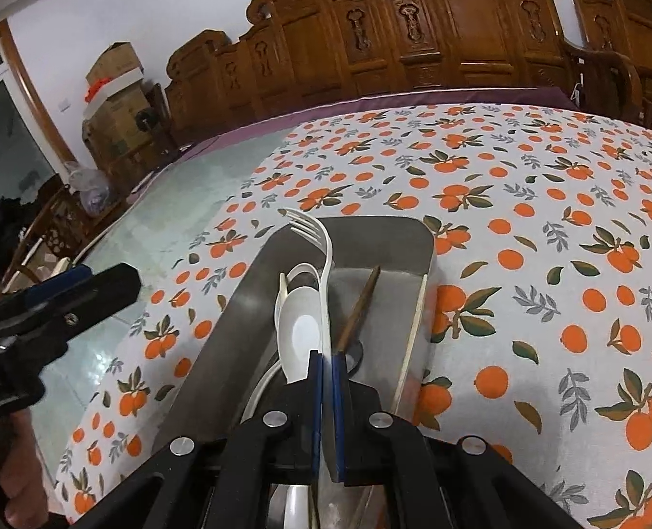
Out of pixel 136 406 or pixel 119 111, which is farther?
pixel 119 111

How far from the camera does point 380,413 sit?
0.077 meters

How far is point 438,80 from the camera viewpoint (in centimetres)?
90.9

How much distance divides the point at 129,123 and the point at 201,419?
6.407 ft

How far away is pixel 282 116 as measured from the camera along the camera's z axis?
1230 mm

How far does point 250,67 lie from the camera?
1201 mm

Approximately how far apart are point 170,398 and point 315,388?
19.0 cm

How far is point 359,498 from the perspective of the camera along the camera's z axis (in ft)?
0.401

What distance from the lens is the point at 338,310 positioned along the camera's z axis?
218 mm

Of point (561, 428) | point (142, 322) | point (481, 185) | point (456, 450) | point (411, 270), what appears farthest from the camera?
point (142, 322)

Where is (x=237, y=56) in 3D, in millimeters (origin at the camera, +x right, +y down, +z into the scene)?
(-444, -1064, 1187)

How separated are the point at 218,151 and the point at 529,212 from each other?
75.7 cm

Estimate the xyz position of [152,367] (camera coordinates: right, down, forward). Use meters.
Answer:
(-0.172, 0.098, 0.243)

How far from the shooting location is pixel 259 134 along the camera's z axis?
1.133 meters

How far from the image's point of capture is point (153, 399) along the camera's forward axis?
0.707 ft

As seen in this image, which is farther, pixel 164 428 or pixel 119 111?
pixel 119 111

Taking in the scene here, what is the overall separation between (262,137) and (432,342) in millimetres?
647

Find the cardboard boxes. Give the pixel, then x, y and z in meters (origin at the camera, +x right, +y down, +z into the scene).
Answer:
[112,89], at (-1.286, -1.102, 1.223)
